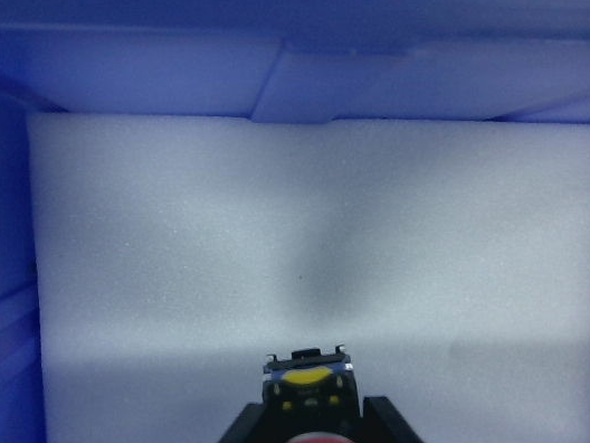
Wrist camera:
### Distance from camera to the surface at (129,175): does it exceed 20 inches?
no

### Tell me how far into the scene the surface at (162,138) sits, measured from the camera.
0.218 meters

